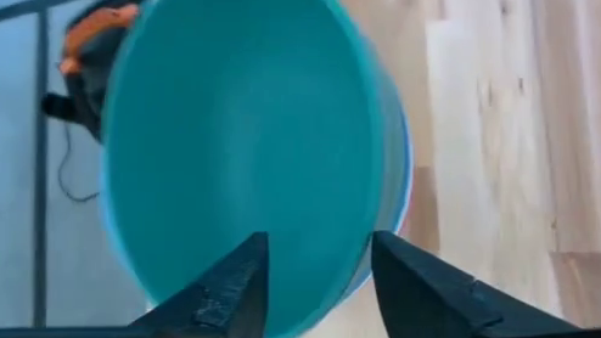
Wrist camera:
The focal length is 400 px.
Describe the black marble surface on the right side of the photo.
The surface on the right isn't black marble; it is light brown wood.
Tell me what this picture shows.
A large teal bowl is seen close up between two black gripper fingers, with a wooden surface to the right and a black and orange object in the background.
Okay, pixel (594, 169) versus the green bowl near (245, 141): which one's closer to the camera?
Looks like the green bowl near (245, 141).
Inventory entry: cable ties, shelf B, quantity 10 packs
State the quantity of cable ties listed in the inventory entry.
The entry lists 10 packs of cable ties.
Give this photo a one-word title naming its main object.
Bowl
